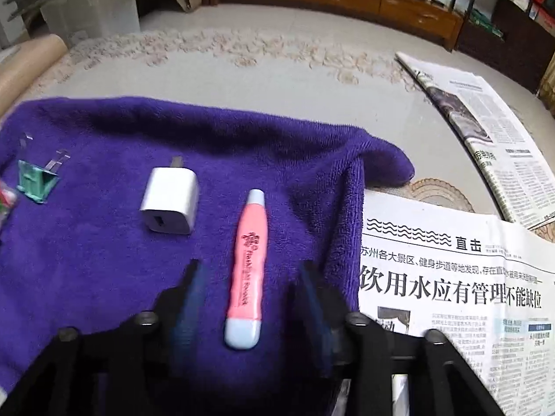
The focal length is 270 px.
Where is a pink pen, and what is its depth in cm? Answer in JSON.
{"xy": [242, 331], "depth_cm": 11.3}
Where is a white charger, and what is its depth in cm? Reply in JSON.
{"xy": [169, 206], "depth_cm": 13.3}
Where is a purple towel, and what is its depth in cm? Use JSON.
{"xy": [78, 260], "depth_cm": 14.3}
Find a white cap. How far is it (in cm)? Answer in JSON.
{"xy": [257, 197], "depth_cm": 15.5}
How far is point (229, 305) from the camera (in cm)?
12.2
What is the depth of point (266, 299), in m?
0.131
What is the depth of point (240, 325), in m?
0.114
